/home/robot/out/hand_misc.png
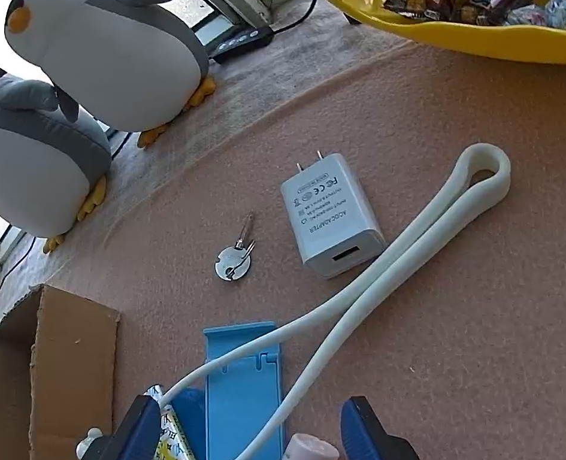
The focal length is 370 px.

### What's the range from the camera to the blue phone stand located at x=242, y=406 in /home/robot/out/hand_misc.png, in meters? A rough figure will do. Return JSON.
{"answer_m": 0.15}

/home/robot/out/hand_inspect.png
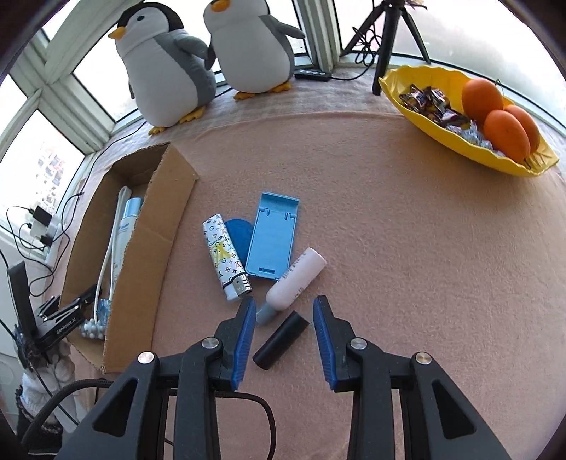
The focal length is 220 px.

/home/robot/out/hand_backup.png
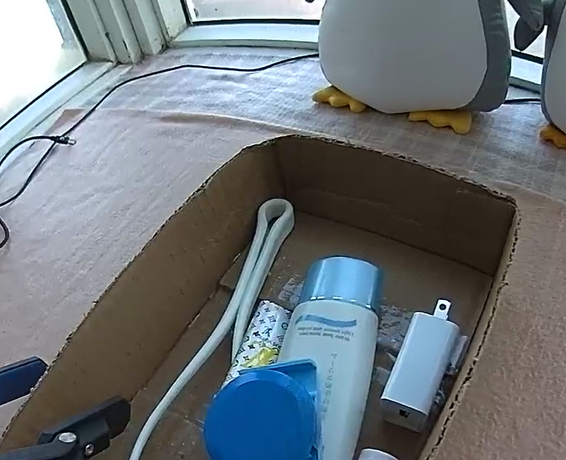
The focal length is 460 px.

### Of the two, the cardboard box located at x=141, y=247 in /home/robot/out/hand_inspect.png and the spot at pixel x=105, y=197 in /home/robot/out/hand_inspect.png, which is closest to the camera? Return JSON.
{"answer": "cardboard box located at x=141, y=247 in /home/robot/out/hand_inspect.png"}

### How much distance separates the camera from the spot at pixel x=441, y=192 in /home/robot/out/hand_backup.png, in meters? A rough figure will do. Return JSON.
{"answer_m": 0.25}

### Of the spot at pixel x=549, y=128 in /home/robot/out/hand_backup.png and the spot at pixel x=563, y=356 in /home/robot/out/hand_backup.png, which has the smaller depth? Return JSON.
{"answer": "spot at pixel x=563, y=356 in /home/robot/out/hand_backup.png"}

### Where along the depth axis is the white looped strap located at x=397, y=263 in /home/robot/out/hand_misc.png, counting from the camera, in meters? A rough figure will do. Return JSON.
{"answer_m": 0.14}

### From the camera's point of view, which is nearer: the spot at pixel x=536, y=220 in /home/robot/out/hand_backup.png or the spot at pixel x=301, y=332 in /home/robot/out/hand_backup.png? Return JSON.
{"answer": "spot at pixel x=301, y=332 in /home/robot/out/hand_backup.png"}

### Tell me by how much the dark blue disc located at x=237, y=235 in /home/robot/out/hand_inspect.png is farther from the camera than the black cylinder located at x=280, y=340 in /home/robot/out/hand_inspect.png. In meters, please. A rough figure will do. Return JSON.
{"answer_m": 0.04}

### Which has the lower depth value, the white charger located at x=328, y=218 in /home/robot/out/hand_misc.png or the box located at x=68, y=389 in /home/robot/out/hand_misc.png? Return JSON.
{"answer": "white charger"}

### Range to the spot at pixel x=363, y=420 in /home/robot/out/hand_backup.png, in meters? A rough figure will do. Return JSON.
{"answer_m": 0.21}

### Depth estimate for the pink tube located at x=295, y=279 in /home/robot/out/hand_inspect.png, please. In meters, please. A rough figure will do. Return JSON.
{"answer_m": 0.16}

